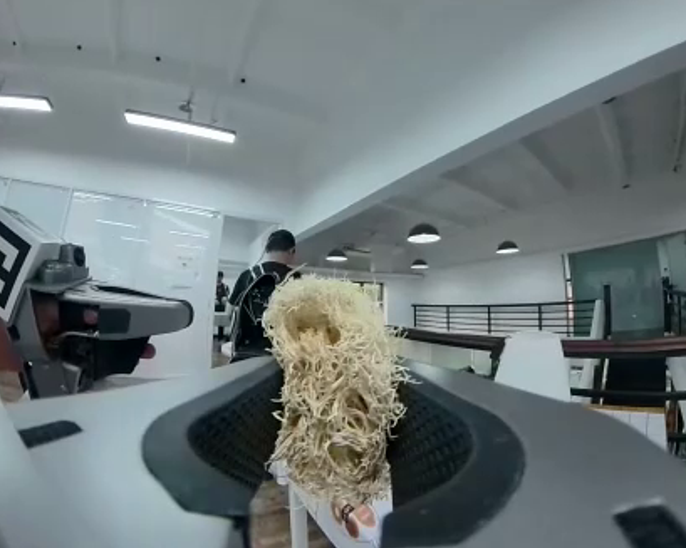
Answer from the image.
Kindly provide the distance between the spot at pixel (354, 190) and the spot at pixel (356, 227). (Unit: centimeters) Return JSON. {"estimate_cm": 504.1}
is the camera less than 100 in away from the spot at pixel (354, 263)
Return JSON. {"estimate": false}
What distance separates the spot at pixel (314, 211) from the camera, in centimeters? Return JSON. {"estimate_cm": 338.6}
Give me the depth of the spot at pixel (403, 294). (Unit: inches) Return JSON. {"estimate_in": 358.5}
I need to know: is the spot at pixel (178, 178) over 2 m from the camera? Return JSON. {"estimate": true}
